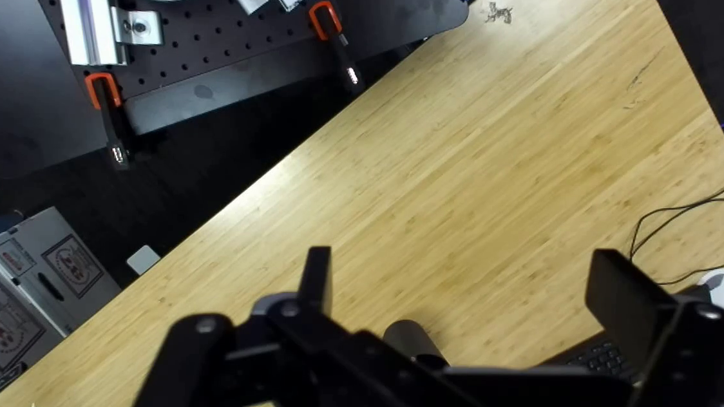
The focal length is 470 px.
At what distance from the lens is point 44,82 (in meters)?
0.533

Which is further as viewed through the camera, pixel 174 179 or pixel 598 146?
pixel 174 179

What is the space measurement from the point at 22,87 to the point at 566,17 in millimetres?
680

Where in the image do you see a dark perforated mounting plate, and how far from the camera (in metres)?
(219, 35), 0.535 metres

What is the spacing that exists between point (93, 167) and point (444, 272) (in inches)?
42.49

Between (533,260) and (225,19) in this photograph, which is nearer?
(225,19)

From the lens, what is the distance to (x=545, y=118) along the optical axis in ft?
2.253

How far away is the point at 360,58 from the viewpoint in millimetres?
573

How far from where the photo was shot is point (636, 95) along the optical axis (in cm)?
69.3

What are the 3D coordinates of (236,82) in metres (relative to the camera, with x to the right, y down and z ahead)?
(-0.147, -0.143, 0.561)

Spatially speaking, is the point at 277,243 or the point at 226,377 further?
the point at 277,243

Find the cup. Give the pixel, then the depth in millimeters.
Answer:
[409, 340], 675 millimeters

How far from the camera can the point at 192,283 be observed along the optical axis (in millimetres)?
691

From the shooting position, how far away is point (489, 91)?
2.187 ft

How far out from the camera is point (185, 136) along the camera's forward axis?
1.349 metres

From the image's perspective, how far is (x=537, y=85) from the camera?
2.204 ft

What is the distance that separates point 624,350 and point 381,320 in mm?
631

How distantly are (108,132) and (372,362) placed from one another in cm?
52.7

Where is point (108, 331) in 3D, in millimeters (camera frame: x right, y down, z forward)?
(-367, 186, 695)
